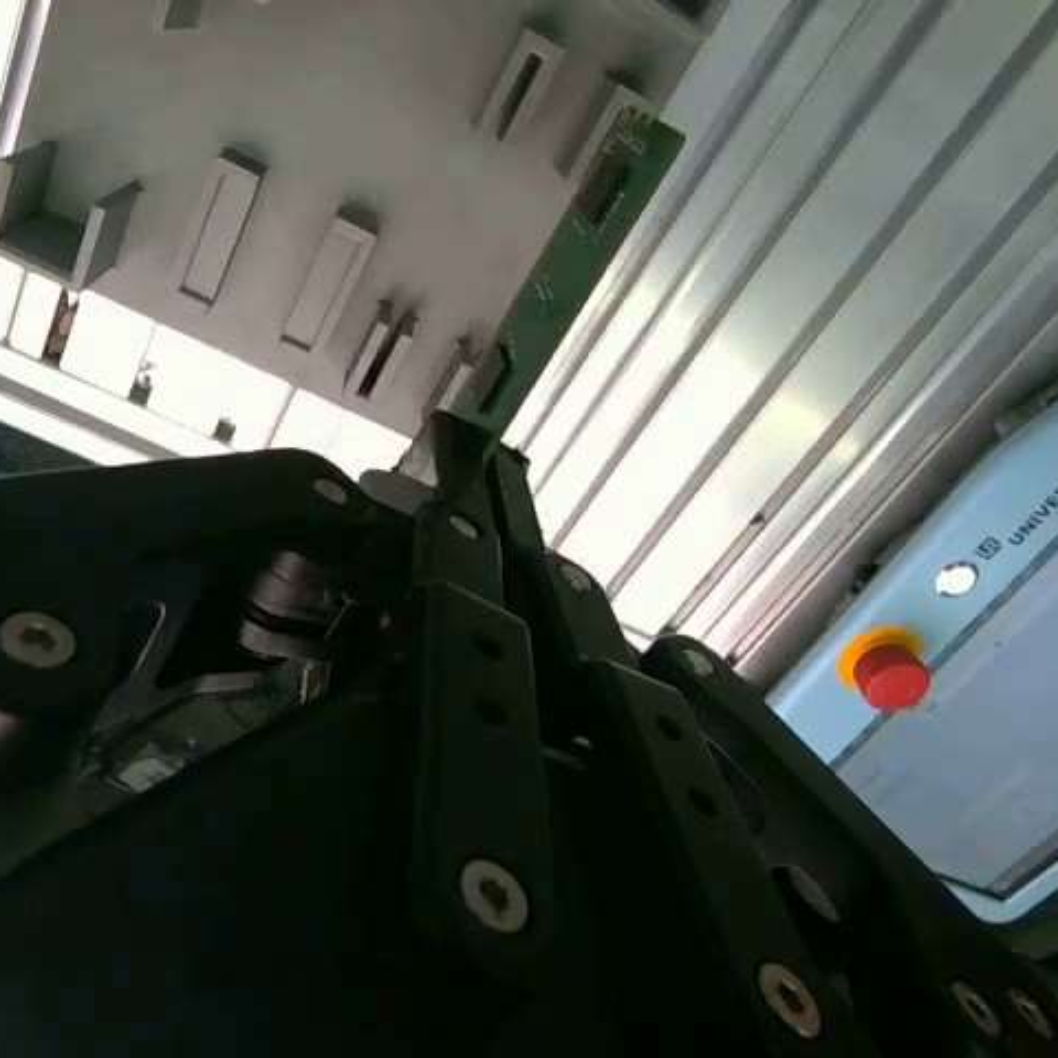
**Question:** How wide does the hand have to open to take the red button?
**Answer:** The red button measures 2.7 cm across.

